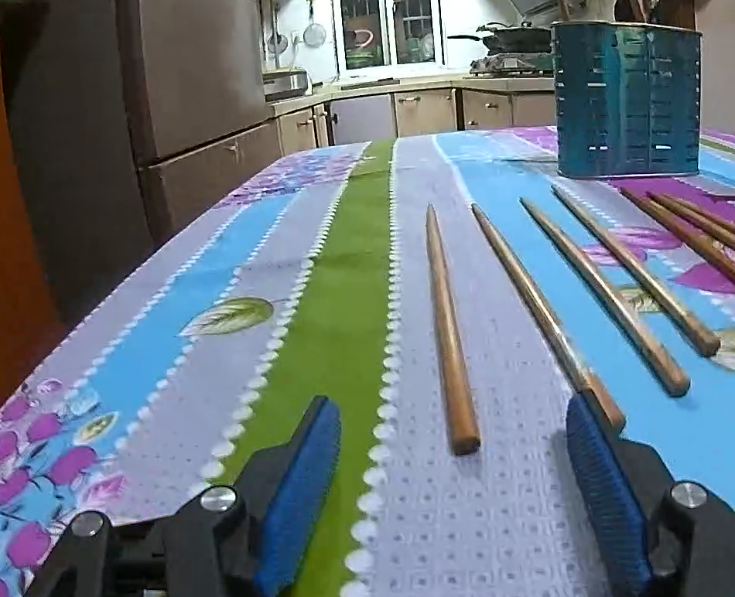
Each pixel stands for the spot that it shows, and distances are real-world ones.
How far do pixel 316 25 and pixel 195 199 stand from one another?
2.790 m

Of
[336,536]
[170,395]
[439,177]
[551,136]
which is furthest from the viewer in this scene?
[551,136]

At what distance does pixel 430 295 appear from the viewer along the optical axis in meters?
0.207

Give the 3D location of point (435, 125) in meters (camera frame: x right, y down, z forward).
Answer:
(0.401, -1.076, 2.807)

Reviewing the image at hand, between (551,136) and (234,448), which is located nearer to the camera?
(234,448)

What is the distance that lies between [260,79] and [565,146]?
0.946m

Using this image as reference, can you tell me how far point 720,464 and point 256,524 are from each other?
10.9cm

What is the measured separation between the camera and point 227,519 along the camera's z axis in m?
0.076

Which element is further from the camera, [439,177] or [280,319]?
[439,177]

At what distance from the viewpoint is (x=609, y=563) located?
0.234 ft

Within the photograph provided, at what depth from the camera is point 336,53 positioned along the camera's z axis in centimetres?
309.0

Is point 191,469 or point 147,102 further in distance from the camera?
point 147,102

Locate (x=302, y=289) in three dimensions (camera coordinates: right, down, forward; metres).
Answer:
(-0.033, -0.004, 0.235)

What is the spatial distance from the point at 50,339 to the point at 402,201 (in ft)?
2.250

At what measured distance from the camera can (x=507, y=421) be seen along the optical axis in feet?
0.417

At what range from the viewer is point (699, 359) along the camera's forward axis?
0.130 metres

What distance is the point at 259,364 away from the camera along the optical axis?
6.95 inches

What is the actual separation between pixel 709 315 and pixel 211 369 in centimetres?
19.8

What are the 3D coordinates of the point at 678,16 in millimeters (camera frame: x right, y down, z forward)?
(934, -907, 1065)

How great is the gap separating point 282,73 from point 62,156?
7.783 feet

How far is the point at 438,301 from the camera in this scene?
0.197m

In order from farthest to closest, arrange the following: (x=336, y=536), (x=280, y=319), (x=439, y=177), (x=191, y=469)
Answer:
(x=439, y=177)
(x=280, y=319)
(x=191, y=469)
(x=336, y=536)

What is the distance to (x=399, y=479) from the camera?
0.115 metres
